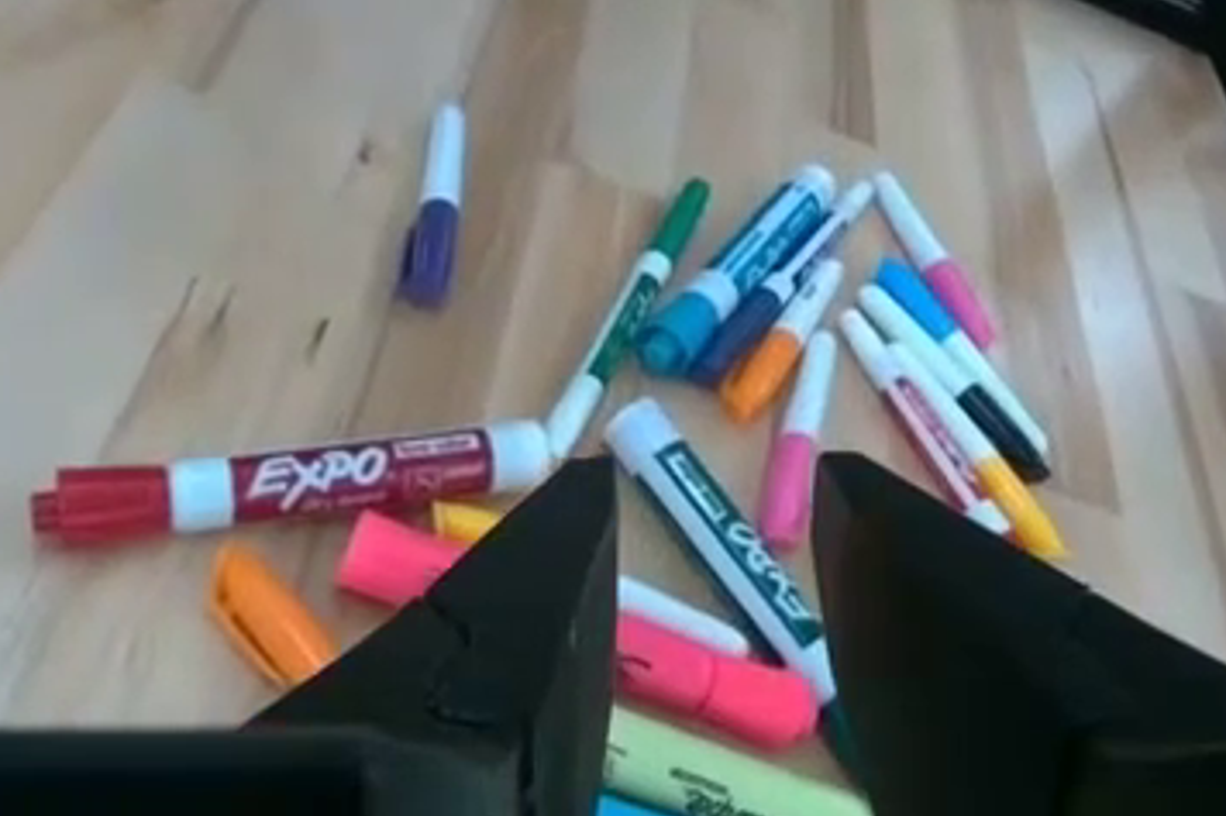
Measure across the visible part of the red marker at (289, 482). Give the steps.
Real size ≈ 12.1 cm
Endpoints: (31, 511), (548, 455)
Size in the image = √((548 − 31)² + (511 − 455)²) = 520 px
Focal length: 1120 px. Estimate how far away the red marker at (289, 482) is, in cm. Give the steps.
Depth = focal length × real size ÷ size in the image = 1120 × 12.1 ÷ 520 = 26.1 cm
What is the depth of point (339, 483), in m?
0.268
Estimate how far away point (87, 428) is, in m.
0.270
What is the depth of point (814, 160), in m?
0.450
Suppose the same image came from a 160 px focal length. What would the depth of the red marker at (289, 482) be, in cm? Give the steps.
Depth = focal length × real size ÷ size in the image = 160 × 12.1 ÷ 520 = 3.7 cm
